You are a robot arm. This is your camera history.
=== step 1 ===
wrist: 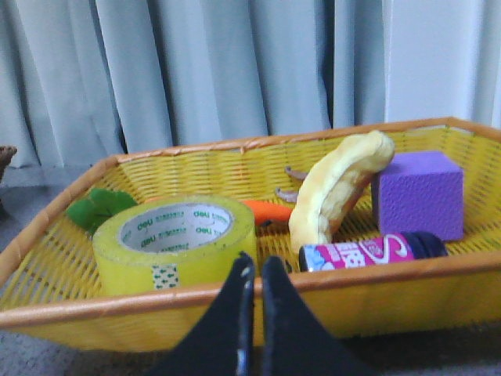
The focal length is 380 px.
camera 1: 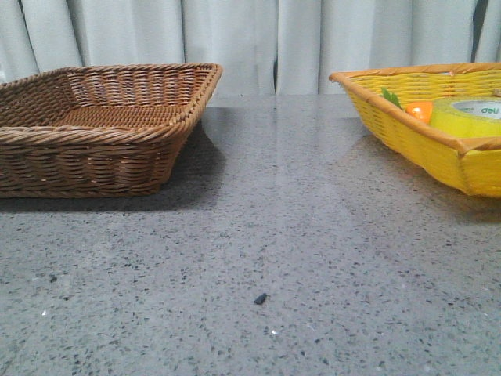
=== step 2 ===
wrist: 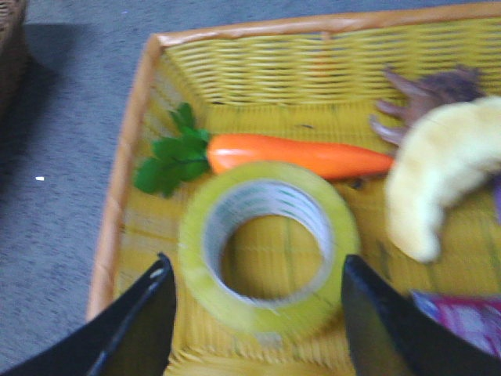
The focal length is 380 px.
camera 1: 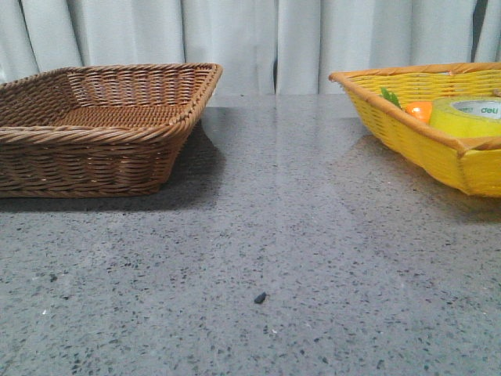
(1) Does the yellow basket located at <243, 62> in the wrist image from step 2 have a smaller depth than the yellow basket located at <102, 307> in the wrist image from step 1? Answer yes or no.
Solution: no
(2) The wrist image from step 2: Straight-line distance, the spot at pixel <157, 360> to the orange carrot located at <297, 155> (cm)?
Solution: 21.0 cm
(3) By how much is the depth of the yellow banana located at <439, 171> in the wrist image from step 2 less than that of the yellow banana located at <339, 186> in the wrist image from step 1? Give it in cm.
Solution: 5.9 cm
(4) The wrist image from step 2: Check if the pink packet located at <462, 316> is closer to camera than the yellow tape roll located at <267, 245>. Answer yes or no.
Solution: yes
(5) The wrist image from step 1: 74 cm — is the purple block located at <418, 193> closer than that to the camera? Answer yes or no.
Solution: yes
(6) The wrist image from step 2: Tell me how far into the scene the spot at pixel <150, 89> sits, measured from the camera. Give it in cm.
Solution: 31.3 cm
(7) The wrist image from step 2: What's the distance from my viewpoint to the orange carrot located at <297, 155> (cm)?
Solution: 29.0 cm
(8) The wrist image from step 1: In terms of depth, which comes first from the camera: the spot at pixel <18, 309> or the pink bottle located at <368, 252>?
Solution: the spot at pixel <18, 309>
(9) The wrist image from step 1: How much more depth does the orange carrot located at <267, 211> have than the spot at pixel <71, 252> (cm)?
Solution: 5.7 cm
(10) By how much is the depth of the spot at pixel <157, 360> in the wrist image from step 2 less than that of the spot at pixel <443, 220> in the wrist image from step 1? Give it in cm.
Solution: 20.7 cm
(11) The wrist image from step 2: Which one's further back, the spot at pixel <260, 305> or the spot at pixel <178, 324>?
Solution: the spot at pixel <178, 324>
